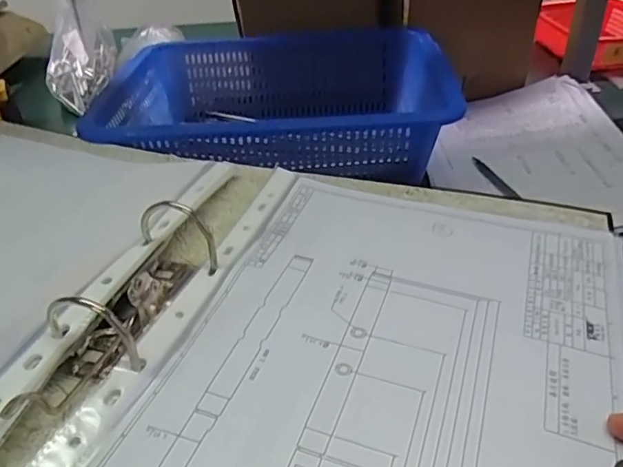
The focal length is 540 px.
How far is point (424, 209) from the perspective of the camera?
0.361 metres

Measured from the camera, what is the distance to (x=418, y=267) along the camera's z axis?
314 millimetres

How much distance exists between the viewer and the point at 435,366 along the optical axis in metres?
0.258

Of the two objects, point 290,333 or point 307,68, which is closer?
point 290,333

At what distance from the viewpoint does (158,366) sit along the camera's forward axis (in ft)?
0.862

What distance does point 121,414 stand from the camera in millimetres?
241

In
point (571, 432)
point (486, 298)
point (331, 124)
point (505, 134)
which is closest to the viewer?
point (571, 432)

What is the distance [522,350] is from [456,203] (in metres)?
0.132

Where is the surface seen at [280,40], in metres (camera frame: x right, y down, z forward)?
(-0.038, -0.233, 0.650)

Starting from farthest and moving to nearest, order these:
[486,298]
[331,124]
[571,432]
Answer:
[331,124]
[486,298]
[571,432]

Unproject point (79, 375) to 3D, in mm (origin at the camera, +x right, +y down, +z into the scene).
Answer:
(-116, 71, 268)

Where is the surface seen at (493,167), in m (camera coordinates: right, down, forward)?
(0.193, -0.071, 0.569)

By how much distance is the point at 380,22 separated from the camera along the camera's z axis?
676 millimetres

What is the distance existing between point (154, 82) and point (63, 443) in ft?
1.636

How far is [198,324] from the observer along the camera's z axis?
0.283 m

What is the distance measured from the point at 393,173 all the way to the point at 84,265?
0.961ft

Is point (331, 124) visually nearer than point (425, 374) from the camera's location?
No

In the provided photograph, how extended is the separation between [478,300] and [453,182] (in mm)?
290

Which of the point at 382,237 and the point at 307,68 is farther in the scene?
the point at 307,68

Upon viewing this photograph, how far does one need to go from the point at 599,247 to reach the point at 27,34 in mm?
902

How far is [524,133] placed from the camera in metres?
0.618

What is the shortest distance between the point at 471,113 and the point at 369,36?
0.162 meters

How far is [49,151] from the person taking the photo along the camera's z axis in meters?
0.444
